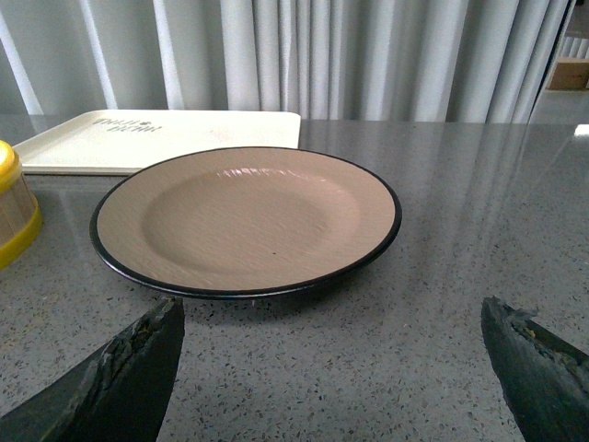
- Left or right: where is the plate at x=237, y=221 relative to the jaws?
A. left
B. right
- A
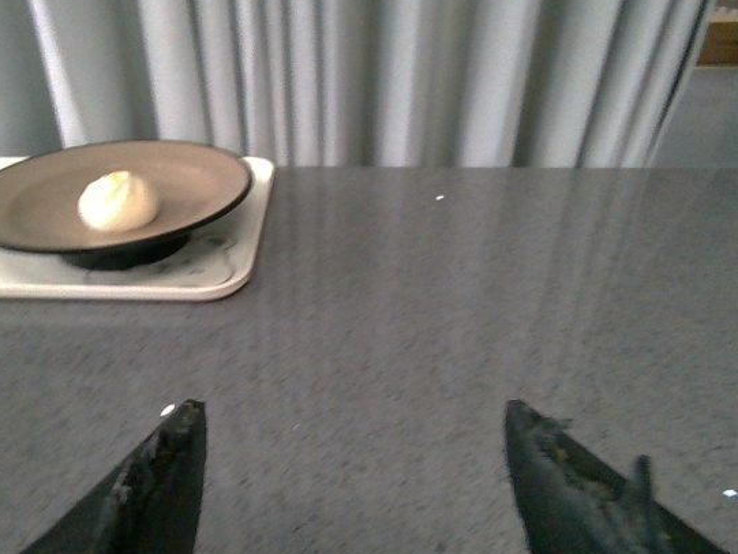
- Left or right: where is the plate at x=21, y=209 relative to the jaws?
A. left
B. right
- A
